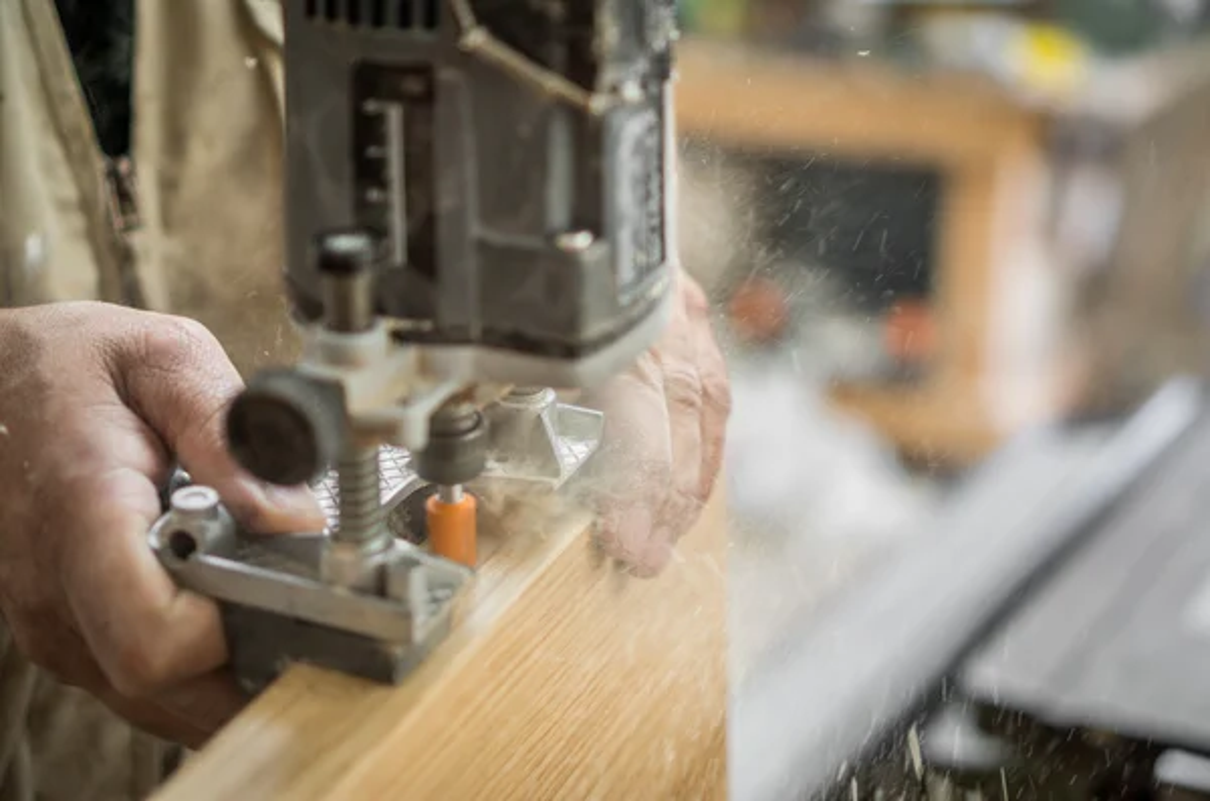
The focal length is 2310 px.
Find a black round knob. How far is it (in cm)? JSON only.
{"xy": [285, 428], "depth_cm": 60.7}
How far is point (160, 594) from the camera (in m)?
0.68
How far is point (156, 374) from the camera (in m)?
0.73
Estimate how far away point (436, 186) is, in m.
0.61
